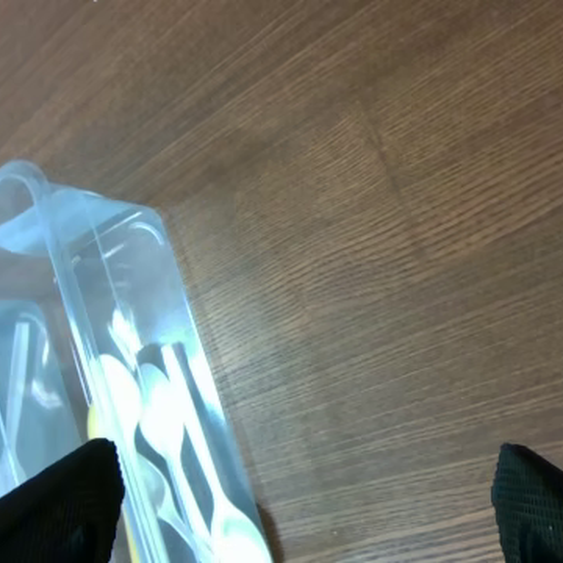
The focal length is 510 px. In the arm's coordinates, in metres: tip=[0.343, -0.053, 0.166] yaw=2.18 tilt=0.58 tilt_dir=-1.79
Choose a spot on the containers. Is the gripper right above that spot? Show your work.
Containers: at (46, 282)
Where the gripper would land: (449, 344)
Offset right in the image ≈ -0.292 m
Offset up in the image ≈ 0.028 m
Image right, in the arm's axes = (cos(yaw), sin(yaw)) = (cos(2.18), sin(2.18)) = (-0.572, 0.820)
Image up, in the arm's axes = (-sin(yaw), cos(yaw)) = (-0.820, -0.572)
Move = offset right × image right + offset up × image up = -0.292 × (-0.572, 0.820) + 0.028 × (-0.820, -0.572) = (0.144, -0.255) m
Goal = tip + move = (0.343, -0.053) + (0.144, -0.255) = (0.487, -0.308) m
Distance to move = √(0.144² + (-0.255)²) = 0.293 m
Lined up (within 0.02 m)? 0.293 ≥ 0.02, so no
